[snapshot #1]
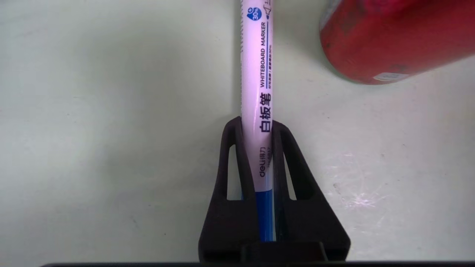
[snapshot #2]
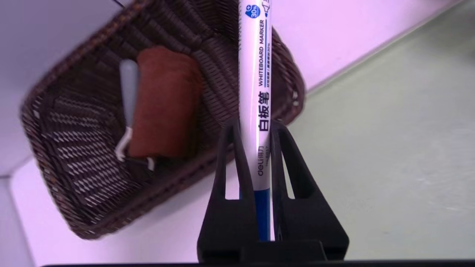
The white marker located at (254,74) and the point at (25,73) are 33 cm apart.
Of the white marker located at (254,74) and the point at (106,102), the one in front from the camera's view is the white marker located at (254,74).
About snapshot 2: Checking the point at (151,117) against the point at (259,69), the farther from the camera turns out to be the point at (151,117).
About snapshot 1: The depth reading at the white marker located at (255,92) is 11 cm.
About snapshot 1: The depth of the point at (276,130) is 11 cm.
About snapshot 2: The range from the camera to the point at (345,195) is 28 cm.
